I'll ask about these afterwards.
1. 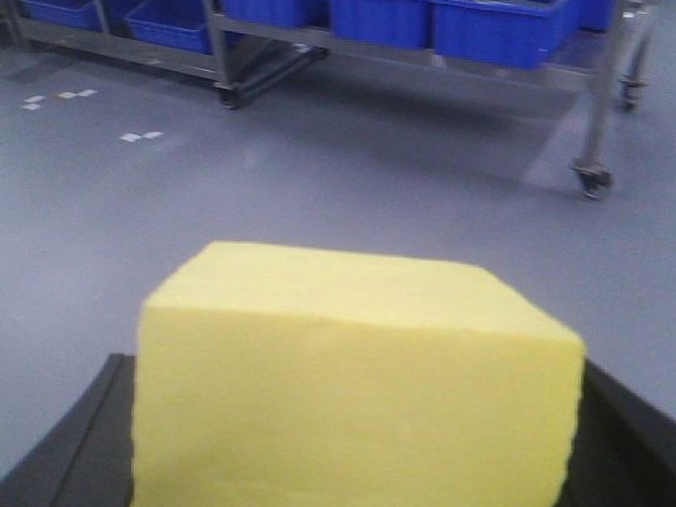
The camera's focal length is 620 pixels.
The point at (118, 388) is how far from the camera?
0.10 m
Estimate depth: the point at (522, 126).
2.24 m
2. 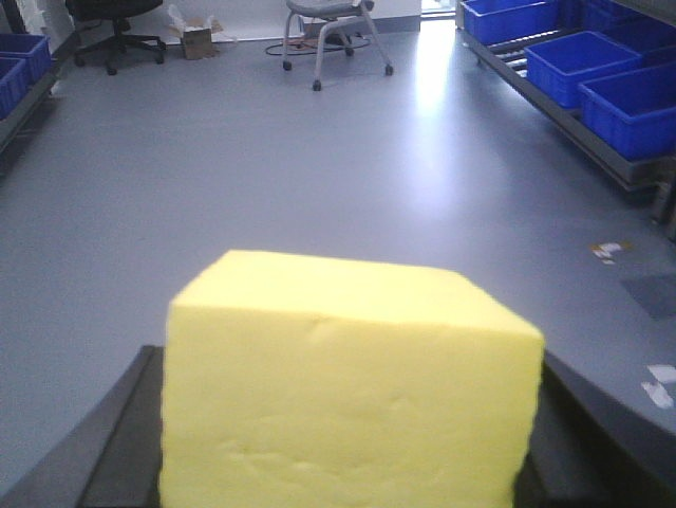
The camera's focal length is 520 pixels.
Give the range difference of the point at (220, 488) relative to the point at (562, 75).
-2.02 m
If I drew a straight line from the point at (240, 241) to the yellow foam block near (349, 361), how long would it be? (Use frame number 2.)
1.86 m
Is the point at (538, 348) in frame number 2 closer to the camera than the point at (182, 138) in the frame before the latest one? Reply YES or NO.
YES
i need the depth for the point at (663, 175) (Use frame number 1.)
1.95 m
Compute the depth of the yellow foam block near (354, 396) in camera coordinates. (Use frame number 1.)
0.08 m
